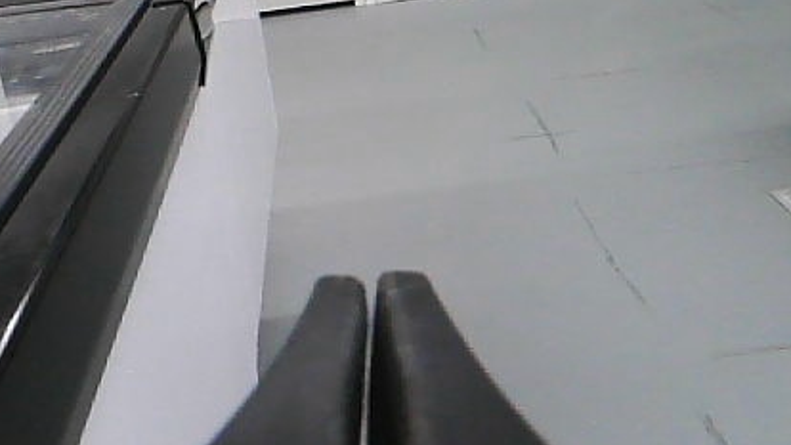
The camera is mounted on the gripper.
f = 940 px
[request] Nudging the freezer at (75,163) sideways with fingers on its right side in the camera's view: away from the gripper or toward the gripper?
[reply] away from the gripper
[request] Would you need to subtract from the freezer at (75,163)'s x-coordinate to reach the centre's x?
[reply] no
